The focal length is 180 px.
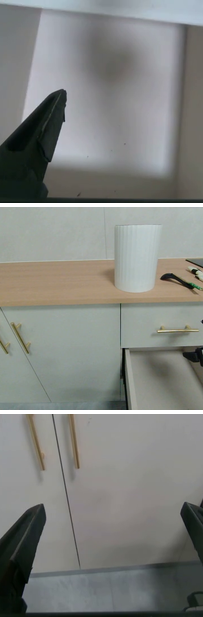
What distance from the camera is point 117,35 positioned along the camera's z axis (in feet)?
1.26

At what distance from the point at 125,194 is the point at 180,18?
31.4cm

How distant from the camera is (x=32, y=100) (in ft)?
1.28

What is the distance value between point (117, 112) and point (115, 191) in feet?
0.49

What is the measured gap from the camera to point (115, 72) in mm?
377

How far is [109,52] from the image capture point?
1.257ft

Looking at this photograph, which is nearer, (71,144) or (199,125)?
(199,125)

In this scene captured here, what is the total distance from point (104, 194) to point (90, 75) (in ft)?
0.77

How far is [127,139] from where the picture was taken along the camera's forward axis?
359 mm

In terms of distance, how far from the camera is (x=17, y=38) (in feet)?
1.13

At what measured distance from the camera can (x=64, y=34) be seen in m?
0.40

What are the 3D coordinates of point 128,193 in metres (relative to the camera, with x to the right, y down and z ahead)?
(0.051, 0.176, 0.346)

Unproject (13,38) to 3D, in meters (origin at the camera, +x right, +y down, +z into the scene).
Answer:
(-0.149, -0.108, 0.332)

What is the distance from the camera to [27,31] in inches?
14.67

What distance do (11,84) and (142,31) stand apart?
0.888ft

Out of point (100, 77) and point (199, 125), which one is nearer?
point (199, 125)

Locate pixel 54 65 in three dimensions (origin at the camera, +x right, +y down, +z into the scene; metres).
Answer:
(-0.095, -0.076, 0.396)

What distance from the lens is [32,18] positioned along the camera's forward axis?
0.38 meters

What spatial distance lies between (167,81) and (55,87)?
0.23 m

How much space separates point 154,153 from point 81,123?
0.511 feet
